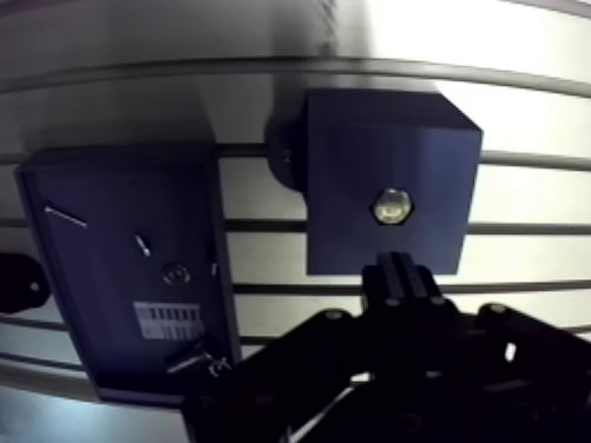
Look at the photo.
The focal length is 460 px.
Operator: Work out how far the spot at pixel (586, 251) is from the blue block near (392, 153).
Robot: Around 210 mm
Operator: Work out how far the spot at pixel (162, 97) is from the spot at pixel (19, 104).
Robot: Around 101 mm
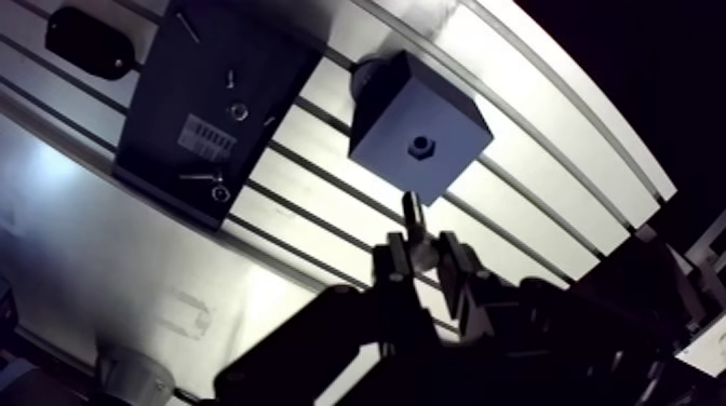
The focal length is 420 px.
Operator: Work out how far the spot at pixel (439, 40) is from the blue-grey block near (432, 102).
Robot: Around 75 mm
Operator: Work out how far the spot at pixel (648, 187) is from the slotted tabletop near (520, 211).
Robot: Around 164 mm
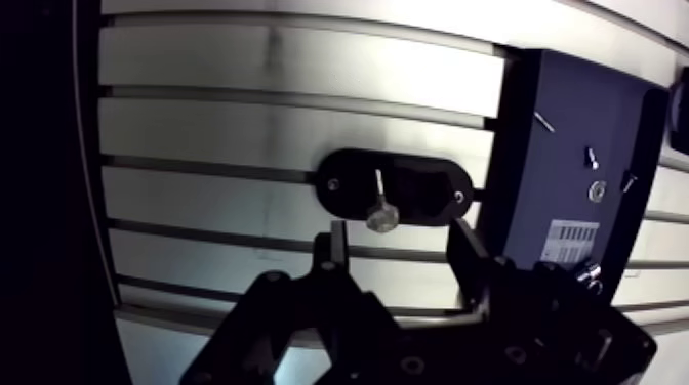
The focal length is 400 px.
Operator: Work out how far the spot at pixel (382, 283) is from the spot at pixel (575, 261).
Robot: Around 160 mm
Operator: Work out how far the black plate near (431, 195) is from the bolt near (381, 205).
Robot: Around 53 mm
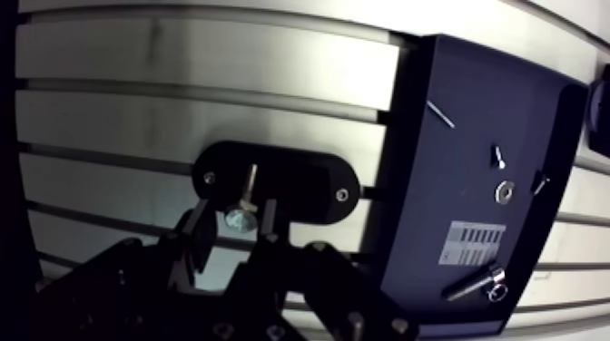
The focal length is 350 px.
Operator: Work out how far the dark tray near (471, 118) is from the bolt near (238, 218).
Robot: Around 154 mm
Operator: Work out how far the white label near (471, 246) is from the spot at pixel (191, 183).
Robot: Around 203 mm
